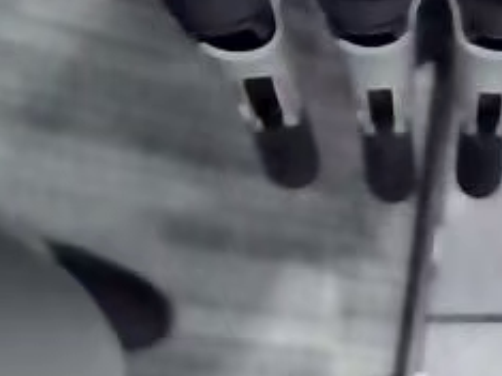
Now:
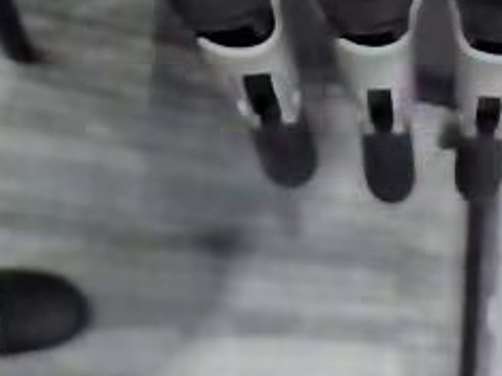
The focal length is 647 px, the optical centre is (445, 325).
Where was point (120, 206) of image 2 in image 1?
[48, 92]
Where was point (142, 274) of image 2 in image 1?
[66, 166]
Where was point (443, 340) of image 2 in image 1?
[386, 271]
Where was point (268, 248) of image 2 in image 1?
[206, 156]
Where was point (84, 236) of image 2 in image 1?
[6, 119]
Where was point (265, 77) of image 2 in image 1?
on the gripper
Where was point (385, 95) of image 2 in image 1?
on the gripper
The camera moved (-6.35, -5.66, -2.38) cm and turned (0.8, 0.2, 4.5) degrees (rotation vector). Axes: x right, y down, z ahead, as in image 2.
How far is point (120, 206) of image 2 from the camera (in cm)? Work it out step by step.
Match in image 1: (48, 92)
Lens distortion: small
Corrected for the turn = (48, 92) rotated by (-0.8, -0.2, -4.5) degrees = (30, 133)
Disparity in x = 30 - 120 = -90 px
Pixels from centre = 30 - 445 = -415 px
Depth = (focal length · move right - pixels from centre · move ahead) / disparity = (647 · (-6.35) - (-415) · (-2.38)) / (-90) = (-4108.45 - 987.7) / (-90) = -5096.15 / (-90) = 56.6 cm
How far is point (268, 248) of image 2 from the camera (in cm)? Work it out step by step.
Match in image 1: (206, 156)
Lens distortion: small
Corrected for the turn = (206, 156) rotated by (-0.8, -0.2, -4.5) degrees = (192, 185)
Disparity in x = 192 - 268 = -76 px
Pixels from centre = 192 - 445 = -253 px
Depth = (focal length · move right - pixels from centre · move ahead) / disparity = (647 · (-6.35) - (-253) · (-2.38)) / (-76) = (-4108.45 - 602.14) / (-76) = -4710.59 / (-76) = 62.0 cm
